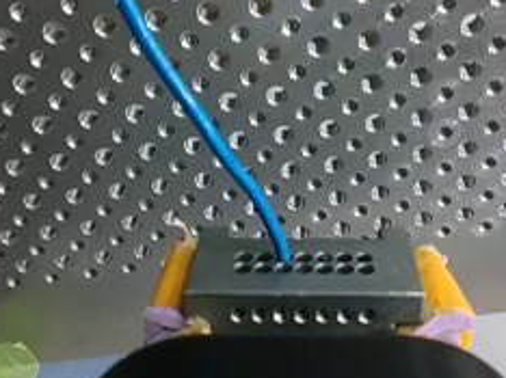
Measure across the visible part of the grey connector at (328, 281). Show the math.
True size ≈ 3.9 cm
Opposite edges: (187, 280), (420, 283)
Apparent size = √((420 − 187)² + (283 − 280)²) = 233 px
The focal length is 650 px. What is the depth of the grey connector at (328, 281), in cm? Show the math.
Distance from the camera = focal length × true size ÷ apparent size = 650 × 3.9 ÷ 233 = 10.9 cm
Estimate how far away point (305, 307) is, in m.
0.107
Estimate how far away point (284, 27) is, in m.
0.254
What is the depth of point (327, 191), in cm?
30.4
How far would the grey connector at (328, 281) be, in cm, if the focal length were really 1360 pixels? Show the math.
Distance from the camera = focal length × true size ÷ apparent size = 1360 × 3.9 ÷ 233 = 22.8 cm
